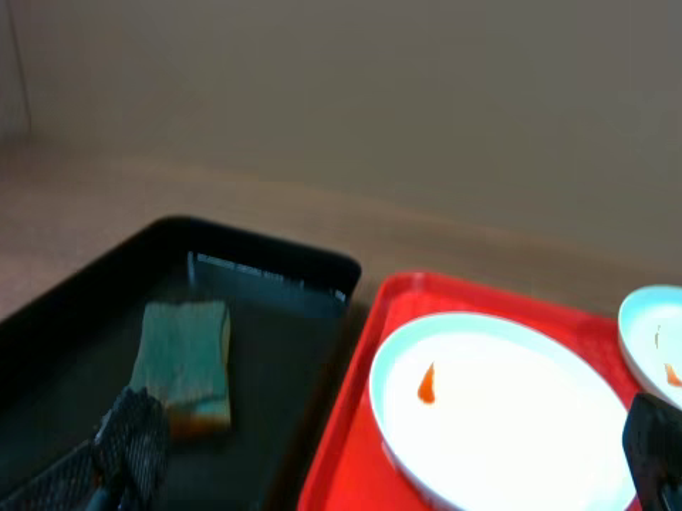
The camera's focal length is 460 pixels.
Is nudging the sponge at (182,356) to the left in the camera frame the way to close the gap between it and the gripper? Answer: no
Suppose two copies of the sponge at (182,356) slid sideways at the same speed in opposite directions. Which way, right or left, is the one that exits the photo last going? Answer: right
